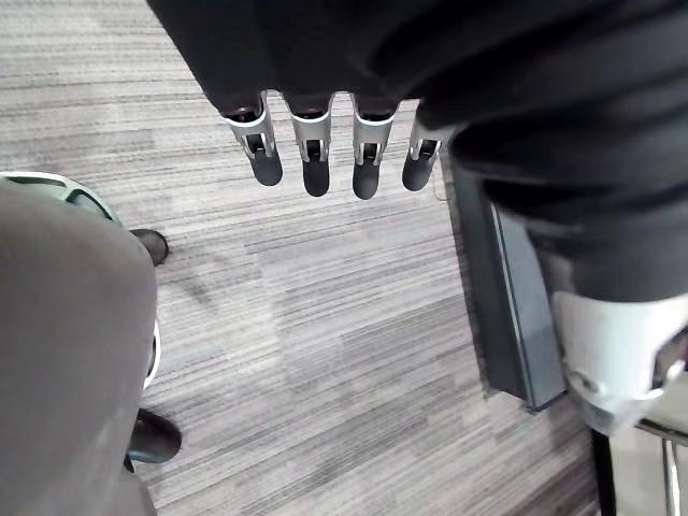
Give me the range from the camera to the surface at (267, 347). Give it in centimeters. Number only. 61.6
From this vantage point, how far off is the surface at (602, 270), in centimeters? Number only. 7.5
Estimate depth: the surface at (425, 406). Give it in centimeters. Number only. 75.7
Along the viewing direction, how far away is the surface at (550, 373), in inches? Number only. 28.4
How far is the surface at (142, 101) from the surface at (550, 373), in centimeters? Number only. 94.4
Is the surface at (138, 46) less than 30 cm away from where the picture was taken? No
